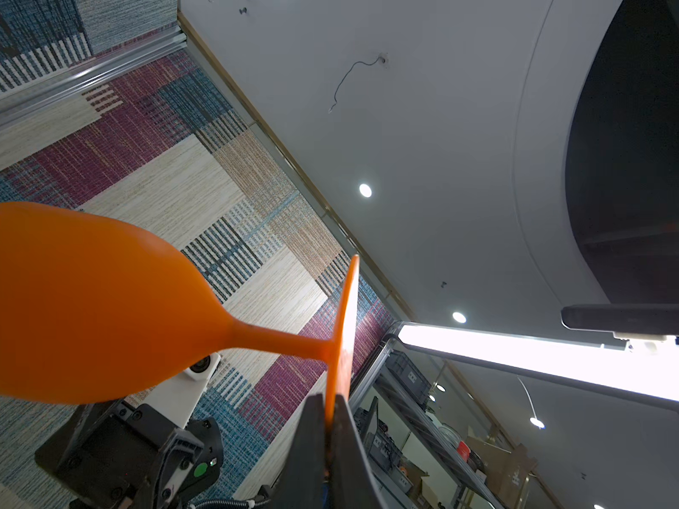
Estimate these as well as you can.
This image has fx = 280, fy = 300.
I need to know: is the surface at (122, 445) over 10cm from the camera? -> yes
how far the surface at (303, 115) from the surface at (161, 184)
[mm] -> Straight line: 1872mm.
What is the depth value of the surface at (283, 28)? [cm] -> 187.4cm from the camera.
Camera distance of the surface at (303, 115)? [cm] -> Maybe 230.6cm.
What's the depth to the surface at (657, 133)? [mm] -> Depth: 1184mm.
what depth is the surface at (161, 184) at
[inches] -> Roughly 26.6in.
